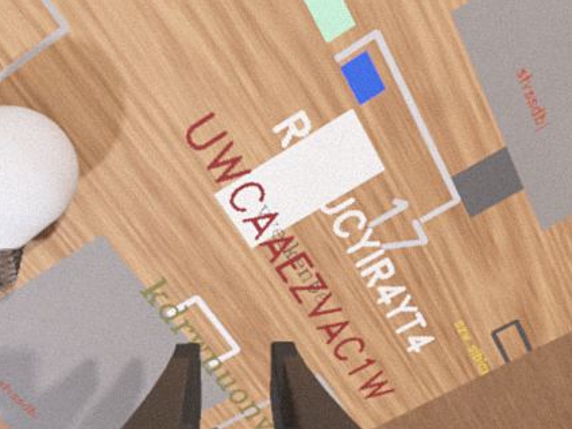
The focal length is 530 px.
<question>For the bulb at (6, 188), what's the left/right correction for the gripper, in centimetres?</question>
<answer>9.1 cm left</answer>
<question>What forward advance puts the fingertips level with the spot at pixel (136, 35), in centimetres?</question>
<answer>14.0 cm</answer>
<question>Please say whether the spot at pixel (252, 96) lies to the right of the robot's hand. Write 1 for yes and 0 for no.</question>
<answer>1</answer>
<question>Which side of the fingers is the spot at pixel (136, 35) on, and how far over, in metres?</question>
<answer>0.043 m left</answer>
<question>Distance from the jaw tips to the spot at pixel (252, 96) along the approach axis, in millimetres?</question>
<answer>144 mm</answer>
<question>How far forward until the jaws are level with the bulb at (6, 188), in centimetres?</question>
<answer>8.8 cm</answer>
